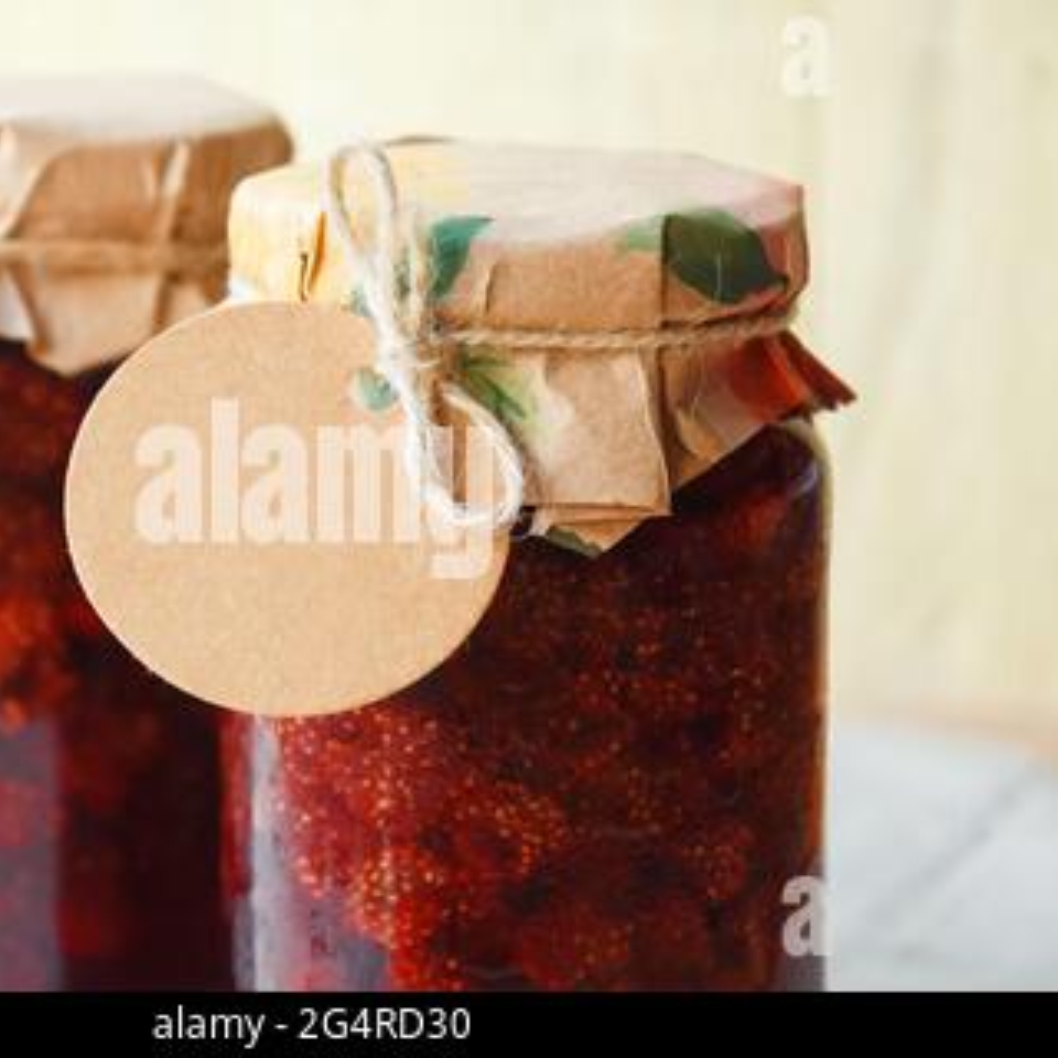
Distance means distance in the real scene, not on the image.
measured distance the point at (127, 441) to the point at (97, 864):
5in.
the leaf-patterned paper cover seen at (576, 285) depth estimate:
22in.
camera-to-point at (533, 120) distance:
33in.
